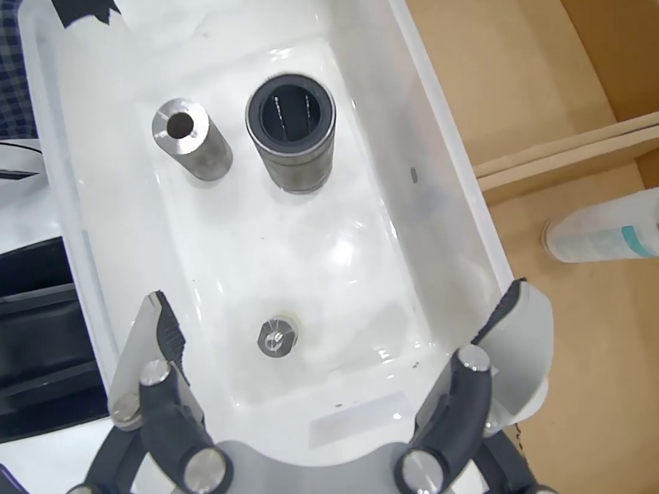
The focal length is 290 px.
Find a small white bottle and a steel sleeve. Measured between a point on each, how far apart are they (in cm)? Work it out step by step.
Small white bottle: at (627, 231), depth ≈ 15.4 cm
Steel sleeve: at (190, 142), depth ≈ 17.8 cm
Difference in the image plane ≈ 26.4 cm
Depth difference = 17.8 - 15.4 = 2.4 cm
Distance = sqrt(difference in the image plane^2 + depth difference^2) = sqrt(26.4^2 + 2.4^2) = 26.5 cm
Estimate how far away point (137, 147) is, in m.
0.225
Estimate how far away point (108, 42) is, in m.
0.174
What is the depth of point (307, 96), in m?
0.164
